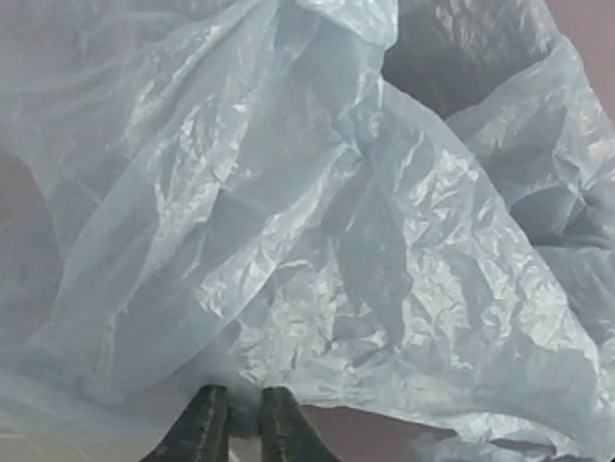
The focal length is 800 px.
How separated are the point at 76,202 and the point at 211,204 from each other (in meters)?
0.03

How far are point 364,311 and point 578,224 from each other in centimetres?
17.0

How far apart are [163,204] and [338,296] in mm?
40

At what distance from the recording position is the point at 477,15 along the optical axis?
0.994 ft

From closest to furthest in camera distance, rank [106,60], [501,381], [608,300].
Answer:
[106,60]
[501,381]
[608,300]

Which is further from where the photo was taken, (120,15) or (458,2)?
(458,2)

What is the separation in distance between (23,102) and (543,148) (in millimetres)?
204

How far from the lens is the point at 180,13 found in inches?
6.06

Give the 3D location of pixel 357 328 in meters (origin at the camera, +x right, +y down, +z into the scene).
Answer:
(0.010, 0.020, 0.161)

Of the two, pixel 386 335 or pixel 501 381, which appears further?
pixel 501 381

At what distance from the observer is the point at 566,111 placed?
30.2 cm

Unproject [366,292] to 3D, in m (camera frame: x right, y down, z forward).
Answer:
(0.012, 0.013, 0.163)

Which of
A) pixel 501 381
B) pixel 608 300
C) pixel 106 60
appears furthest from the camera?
pixel 608 300

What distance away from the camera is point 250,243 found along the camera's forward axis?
0.15m

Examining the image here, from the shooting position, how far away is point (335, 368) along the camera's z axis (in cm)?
15.8

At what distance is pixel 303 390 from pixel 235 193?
0.04 m

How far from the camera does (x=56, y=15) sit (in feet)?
0.52

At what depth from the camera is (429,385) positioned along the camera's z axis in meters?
0.17

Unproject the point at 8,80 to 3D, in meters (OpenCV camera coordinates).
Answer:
(-0.059, -0.030, 0.156)

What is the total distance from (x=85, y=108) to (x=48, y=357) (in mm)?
49

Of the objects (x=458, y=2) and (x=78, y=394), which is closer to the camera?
(x=78, y=394)

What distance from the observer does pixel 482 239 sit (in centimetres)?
18.0

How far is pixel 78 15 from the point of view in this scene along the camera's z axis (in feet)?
0.51
